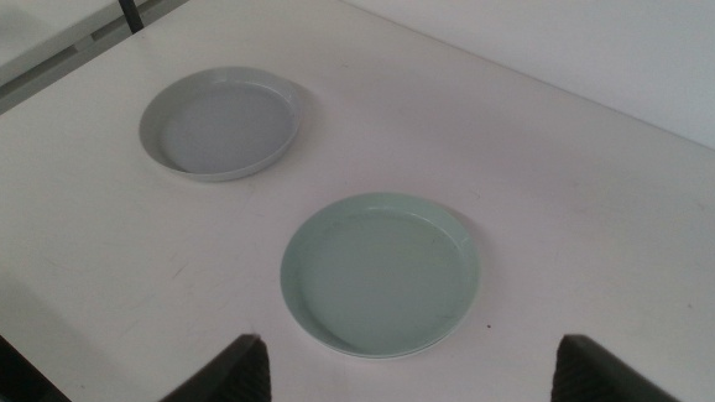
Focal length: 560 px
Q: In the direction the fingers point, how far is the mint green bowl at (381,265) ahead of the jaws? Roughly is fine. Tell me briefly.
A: 387 mm forward.
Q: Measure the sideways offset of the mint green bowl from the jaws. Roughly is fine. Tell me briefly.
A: Close to 8 mm left.
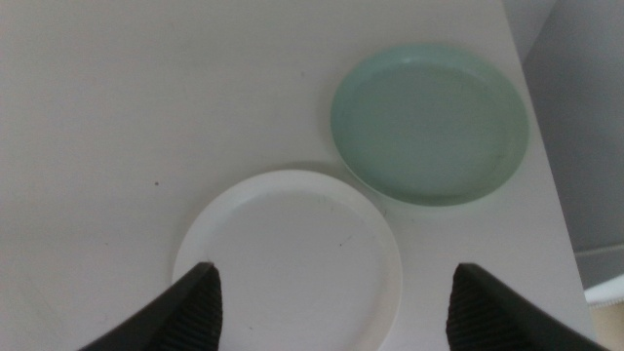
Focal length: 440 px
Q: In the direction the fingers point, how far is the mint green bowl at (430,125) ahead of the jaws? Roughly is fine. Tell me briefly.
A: 327 mm forward.
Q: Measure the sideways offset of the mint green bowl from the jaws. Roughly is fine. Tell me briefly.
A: Close to 110 mm right.
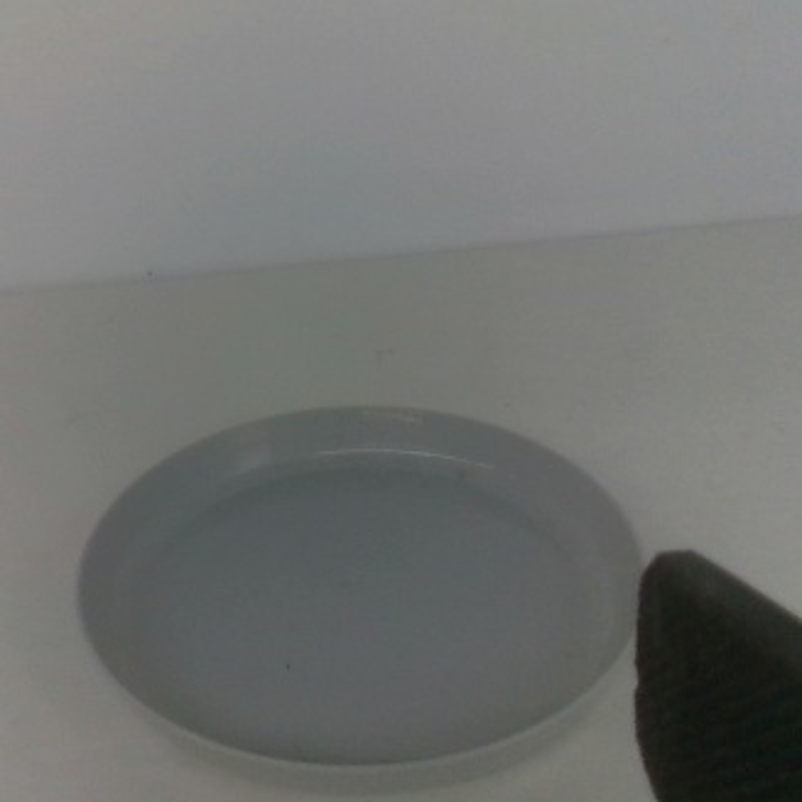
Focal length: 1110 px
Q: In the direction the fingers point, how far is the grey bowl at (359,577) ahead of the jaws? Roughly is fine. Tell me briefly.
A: 233 mm forward.
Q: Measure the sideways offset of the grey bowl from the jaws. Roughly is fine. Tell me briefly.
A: Close to 25 mm right.
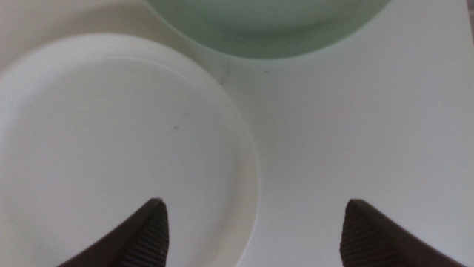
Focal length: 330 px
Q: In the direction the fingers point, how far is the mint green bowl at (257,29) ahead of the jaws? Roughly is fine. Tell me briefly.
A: 122 mm forward.
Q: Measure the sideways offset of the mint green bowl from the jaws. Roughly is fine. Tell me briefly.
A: Close to 7 mm right.
